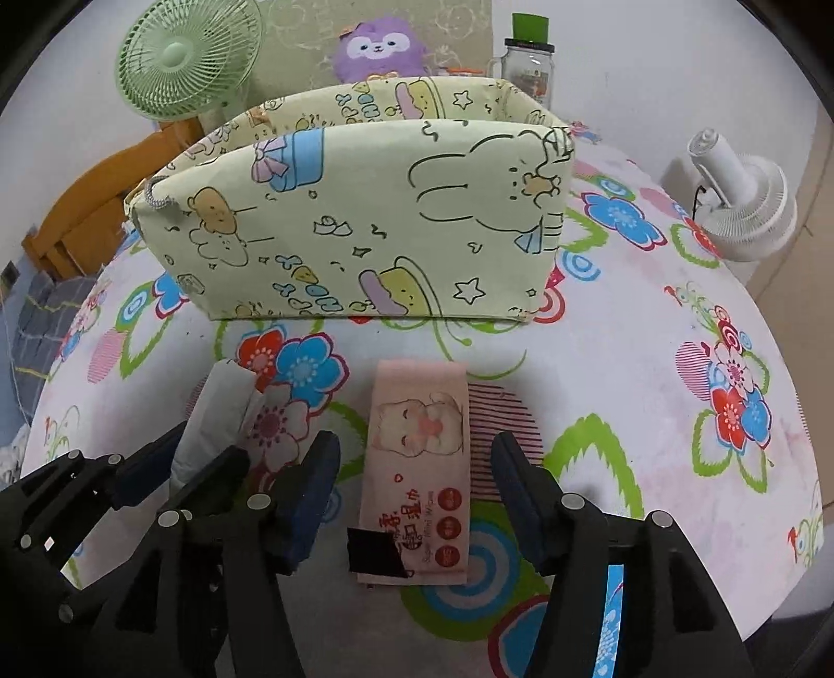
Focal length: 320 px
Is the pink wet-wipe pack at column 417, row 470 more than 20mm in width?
yes

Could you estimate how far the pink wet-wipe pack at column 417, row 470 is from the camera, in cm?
about 12cm

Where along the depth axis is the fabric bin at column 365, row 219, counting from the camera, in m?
about 0.10m

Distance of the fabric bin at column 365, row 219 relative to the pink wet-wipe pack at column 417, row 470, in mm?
about 96mm

